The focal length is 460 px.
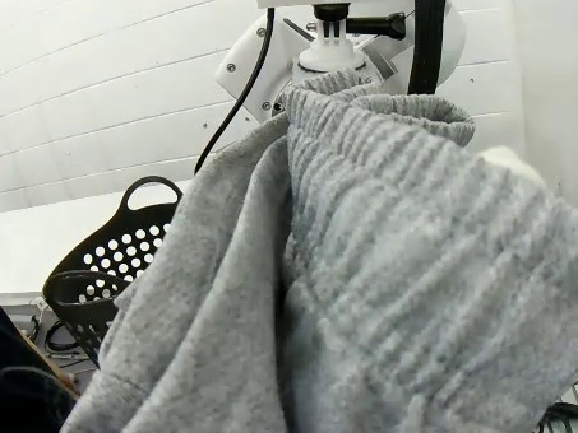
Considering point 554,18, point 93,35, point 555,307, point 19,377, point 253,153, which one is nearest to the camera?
point 555,307

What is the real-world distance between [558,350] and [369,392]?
0.111 feet

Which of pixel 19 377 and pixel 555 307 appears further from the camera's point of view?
pixel 19 377

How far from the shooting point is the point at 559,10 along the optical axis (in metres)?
1.370

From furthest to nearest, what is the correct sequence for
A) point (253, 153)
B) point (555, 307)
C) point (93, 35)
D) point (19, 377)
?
1. point (93, 35)
2. point (19, 377)
3. point (253, 153)
4. point (555, 307)

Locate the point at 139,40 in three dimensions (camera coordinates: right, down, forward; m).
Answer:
(-0.593, -0.702, 1.678)

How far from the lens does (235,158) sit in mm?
106

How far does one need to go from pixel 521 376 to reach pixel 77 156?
211.1cm

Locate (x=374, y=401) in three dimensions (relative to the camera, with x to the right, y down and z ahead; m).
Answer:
(0.015, 0.033, 0.076)

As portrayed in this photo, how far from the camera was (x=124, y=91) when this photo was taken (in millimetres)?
1763

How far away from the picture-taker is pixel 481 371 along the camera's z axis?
0.069 metres

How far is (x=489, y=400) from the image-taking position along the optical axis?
0.069 meters

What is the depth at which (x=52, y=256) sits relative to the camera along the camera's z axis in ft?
3.657

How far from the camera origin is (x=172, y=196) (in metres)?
1.275

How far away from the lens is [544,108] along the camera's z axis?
5.084ft

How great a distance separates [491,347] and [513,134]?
70.90 inches

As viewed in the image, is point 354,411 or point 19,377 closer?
point 354,411

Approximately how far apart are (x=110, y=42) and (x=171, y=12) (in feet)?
0.954

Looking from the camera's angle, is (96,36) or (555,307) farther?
(96,36)

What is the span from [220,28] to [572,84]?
1368 mm

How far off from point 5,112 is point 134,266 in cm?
171.9

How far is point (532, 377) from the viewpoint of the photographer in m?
0.067

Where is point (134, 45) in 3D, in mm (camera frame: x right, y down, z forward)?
(-616, -685, 1688)
